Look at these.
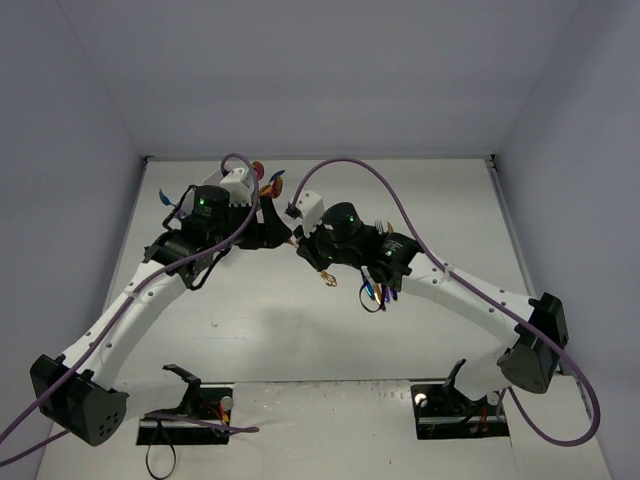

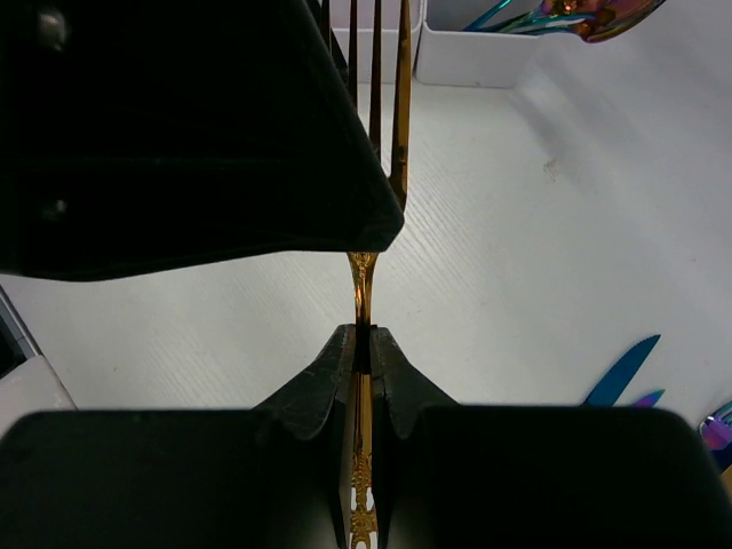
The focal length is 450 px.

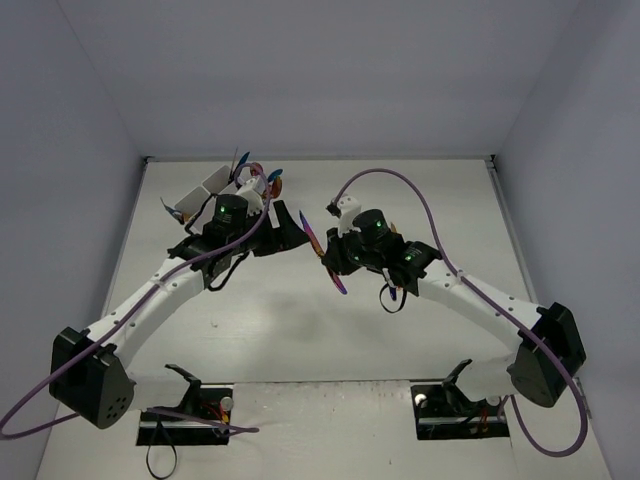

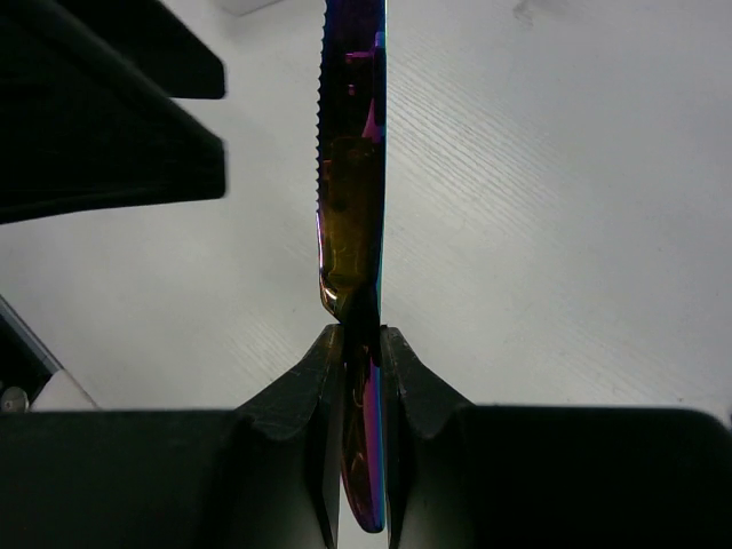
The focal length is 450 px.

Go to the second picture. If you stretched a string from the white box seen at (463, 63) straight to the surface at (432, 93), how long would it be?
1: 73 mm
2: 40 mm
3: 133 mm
2: 40 mm
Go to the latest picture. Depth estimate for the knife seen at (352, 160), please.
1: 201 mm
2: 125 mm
2: 125 mm
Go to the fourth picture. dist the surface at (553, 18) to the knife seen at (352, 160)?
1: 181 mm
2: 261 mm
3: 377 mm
2: 261 mm
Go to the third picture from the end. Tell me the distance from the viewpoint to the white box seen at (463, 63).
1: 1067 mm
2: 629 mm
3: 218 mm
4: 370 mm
4: 370 mm
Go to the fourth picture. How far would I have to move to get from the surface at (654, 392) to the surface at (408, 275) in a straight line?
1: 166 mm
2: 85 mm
1: 166 mm
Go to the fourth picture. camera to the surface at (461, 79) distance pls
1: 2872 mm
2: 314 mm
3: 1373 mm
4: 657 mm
2: 314 mm
